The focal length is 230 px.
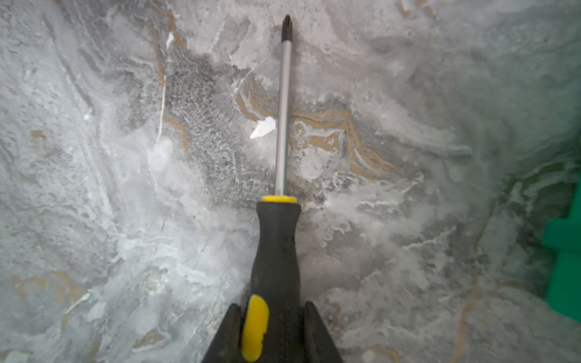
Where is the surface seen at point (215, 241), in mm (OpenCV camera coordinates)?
(-34, 25, 100)

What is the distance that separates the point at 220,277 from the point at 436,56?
129 mm

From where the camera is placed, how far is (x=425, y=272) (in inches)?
3.89

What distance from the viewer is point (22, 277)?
9.9 cm

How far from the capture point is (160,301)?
0.099 metres

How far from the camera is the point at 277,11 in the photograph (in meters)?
0.106

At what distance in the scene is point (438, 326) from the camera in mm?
98

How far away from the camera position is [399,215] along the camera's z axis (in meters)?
0.100

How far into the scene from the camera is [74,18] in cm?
10.7

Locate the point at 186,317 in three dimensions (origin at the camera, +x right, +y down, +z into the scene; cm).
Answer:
(-4.7, 5.7, 9.8)

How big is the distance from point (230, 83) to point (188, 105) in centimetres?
2.2

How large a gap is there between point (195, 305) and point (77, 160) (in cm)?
8.7

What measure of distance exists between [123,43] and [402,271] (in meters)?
0.162

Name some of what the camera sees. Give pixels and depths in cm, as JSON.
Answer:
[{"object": "screwdriver", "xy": [277, 254], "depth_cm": 8.3}]

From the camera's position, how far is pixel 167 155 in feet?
0.336
